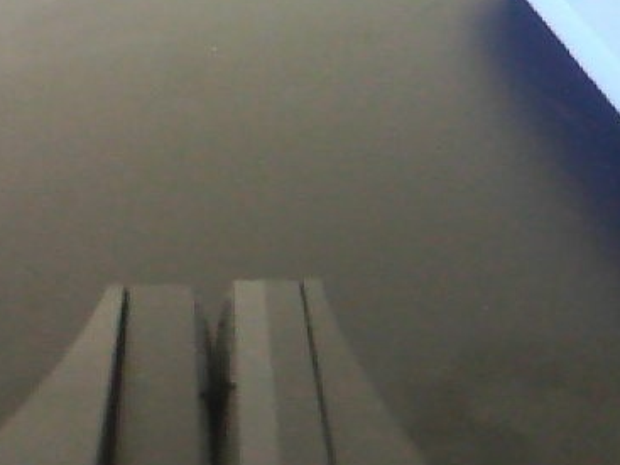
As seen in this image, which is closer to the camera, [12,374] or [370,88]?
[12,374]

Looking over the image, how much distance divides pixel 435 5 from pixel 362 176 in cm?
14.1

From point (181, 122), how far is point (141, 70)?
0.054 metres

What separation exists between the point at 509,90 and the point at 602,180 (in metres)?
0.066

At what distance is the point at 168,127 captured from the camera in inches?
14.55

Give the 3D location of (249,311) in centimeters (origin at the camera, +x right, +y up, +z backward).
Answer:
(-0.7, -1.0, -10.2)

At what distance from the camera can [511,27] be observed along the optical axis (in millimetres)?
408

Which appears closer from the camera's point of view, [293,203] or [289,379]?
[289,379]

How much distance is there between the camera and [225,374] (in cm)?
9.4

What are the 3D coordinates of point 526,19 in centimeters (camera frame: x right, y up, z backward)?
(10.5, 10.4, -41.2)

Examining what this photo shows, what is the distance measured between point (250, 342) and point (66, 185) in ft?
0.872

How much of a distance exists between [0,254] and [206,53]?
15.7cm

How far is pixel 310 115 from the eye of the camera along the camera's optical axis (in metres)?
0.368

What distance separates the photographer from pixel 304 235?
31.3cm

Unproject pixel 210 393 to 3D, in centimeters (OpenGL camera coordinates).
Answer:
(-1.1, -1.7, -9.3)

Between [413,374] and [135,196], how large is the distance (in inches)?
5.30

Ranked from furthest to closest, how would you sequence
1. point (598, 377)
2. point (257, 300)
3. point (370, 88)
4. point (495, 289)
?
point (370, 88), point (495, 289), point (598, 377), point (257, 300)

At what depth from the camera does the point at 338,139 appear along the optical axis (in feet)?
1.162

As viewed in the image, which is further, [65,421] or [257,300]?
[257,300]

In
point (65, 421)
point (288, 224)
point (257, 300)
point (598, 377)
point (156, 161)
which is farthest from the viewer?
point (156, 161)

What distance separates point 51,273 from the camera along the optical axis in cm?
30.7

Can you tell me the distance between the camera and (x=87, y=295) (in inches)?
11.73

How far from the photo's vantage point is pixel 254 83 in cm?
39.0
